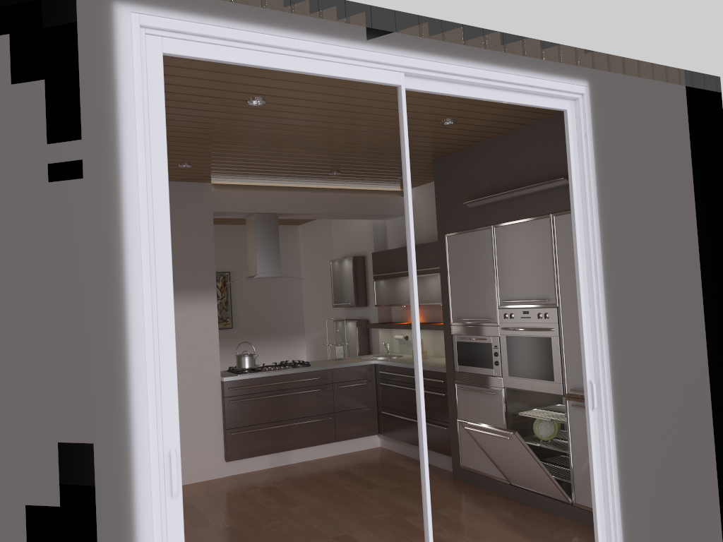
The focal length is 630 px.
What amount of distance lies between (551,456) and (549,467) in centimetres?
27

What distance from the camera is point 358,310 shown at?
7571 millimetres

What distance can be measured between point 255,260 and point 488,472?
2872 millimetres

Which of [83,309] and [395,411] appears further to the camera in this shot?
[395,411]

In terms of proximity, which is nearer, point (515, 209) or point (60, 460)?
point (60, 460)

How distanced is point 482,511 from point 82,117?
145 inches

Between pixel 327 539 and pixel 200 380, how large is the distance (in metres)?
2.13

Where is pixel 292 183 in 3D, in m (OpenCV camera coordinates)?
(-0.67, -0.85, 6.09)

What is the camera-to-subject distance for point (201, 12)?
2.31 metres

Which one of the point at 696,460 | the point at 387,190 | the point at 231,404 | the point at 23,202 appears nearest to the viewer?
the point at 23,202

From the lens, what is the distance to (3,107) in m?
1.98

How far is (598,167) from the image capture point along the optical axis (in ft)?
10.8

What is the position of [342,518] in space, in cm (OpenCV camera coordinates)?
(-13, 176, 444)

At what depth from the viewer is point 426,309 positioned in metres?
6.57

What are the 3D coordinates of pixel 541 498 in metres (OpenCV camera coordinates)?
(1.26, 1.60, 4.39)

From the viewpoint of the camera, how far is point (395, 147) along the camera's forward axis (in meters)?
4.83

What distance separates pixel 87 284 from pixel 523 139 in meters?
3.28

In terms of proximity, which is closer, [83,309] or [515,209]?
[83,309]

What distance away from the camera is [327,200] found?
639 cm

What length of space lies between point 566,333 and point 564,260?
48 cm

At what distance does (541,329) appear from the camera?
430cm

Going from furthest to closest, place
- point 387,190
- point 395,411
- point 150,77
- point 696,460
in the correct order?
point 387,190 > point 395,411 > point 696,460 > point 150,77

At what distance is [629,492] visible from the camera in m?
3.26
